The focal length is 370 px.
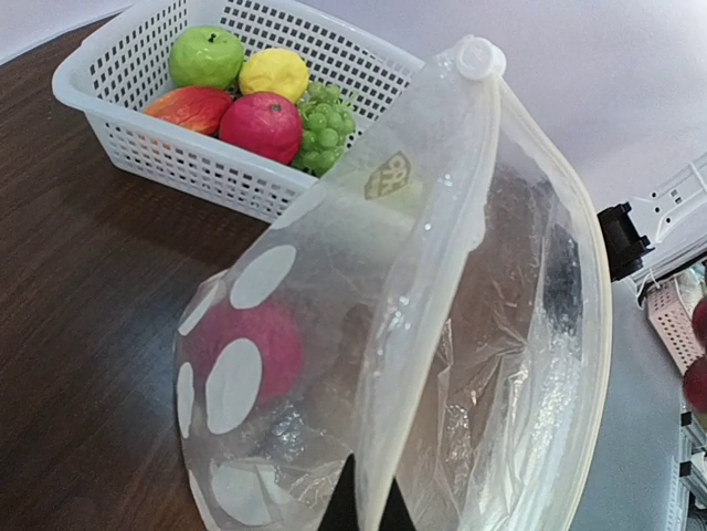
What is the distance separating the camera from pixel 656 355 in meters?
0.569

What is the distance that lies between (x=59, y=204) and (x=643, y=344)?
33.93 inches

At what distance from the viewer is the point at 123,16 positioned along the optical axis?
0.213 meters

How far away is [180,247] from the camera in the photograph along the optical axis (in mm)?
272

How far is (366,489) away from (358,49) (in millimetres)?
426

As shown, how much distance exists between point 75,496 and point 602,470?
0.549 metres

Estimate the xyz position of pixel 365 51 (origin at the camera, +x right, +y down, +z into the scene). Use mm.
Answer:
(2, -255, 371)

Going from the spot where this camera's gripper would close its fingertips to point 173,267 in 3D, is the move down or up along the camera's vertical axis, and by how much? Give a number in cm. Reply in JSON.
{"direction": "up", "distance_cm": 6.0}

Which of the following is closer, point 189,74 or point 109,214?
point 109,214

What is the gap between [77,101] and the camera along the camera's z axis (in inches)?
6.76

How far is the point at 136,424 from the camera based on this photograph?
20.2 centimetres

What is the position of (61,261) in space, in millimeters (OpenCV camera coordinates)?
(-230, -11, 219)

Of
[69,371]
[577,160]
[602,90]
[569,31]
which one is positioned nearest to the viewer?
[69,371]

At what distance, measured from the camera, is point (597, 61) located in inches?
16.98

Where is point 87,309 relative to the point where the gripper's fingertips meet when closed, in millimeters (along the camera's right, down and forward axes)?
(-199, -29, 124)

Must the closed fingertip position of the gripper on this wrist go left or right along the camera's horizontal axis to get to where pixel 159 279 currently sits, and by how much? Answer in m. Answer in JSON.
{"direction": "left", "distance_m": 0.155}

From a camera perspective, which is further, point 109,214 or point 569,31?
point 569,31

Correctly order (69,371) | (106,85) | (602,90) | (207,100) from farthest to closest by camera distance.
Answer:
(602,90) > (207,100) > (106,85) > (69,371)

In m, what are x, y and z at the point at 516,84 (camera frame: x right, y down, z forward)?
(0.250, -0.312, 0.517)

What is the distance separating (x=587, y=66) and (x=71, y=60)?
25.24 inches

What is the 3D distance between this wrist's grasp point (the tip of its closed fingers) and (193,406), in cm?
16.4

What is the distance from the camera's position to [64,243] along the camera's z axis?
22.5 cm

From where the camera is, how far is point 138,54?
0.820ft

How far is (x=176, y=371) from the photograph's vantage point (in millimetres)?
231

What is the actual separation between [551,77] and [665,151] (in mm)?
251

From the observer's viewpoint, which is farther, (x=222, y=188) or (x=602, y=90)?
(x=602, y=90)

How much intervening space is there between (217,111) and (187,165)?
0.084m
